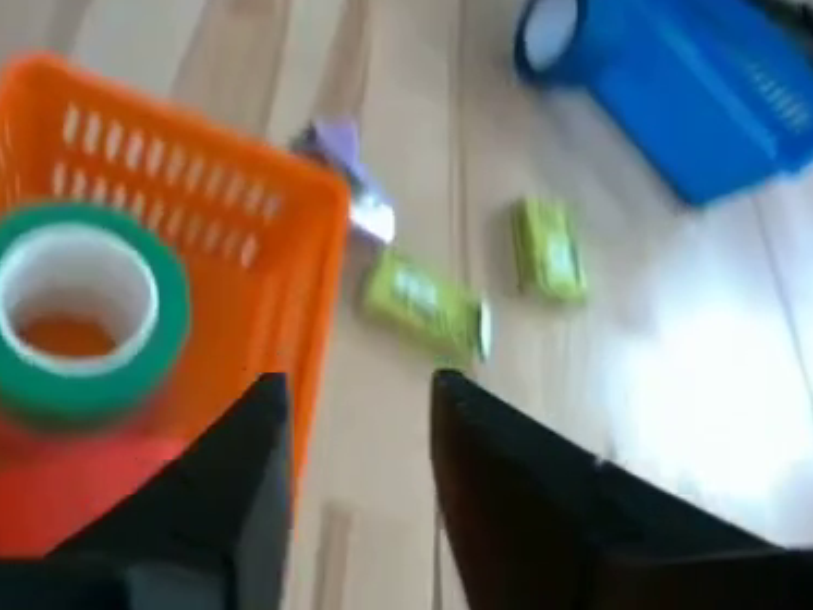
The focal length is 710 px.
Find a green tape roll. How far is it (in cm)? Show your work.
Pixel: (66, 260)
Endpoints: (66, 202), (79, 431)
Size in the image = √((79 − 66)² + (431 − 202)²) = 229 px
Real size ≈ 6.3 cm
Distance = focal length × real size / size in the image = 710 × 6.3 / 229 = 19.5 cm
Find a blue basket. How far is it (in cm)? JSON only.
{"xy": [696, 75], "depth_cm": 36.9}
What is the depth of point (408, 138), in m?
0.34
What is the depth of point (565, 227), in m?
0.33
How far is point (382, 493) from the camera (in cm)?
25.0
